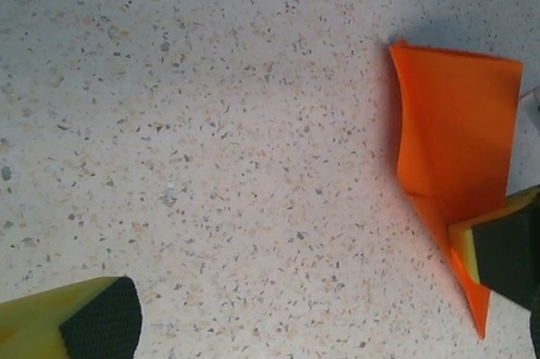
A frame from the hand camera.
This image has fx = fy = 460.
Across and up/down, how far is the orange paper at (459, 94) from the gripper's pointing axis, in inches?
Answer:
3.0 inches right, 1.4 inches down.
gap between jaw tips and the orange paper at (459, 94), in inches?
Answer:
8.4 inches.
